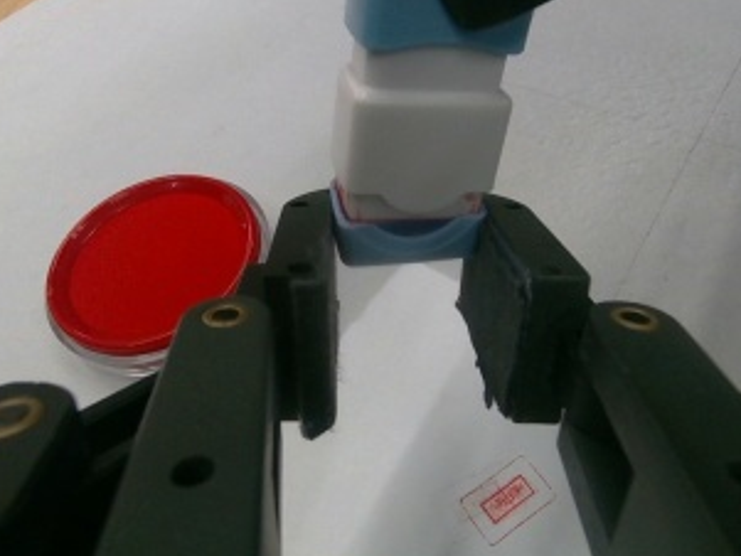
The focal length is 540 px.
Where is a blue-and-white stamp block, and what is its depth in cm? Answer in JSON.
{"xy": [422, 129], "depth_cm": 8.9}
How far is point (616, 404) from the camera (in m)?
0.07
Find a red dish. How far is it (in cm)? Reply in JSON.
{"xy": [156, 264], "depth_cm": 18.6}
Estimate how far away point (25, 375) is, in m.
0.18
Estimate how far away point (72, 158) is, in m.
0.24
